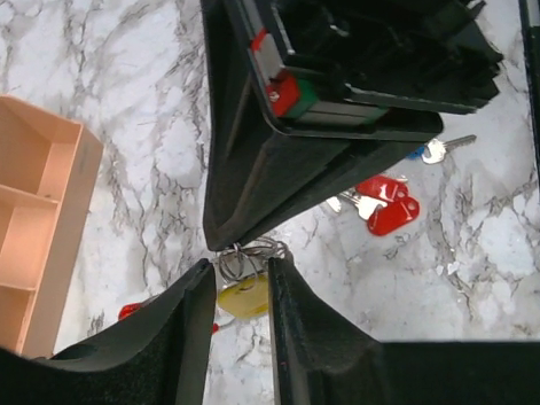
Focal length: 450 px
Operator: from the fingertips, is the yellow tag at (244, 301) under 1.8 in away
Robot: Yep.
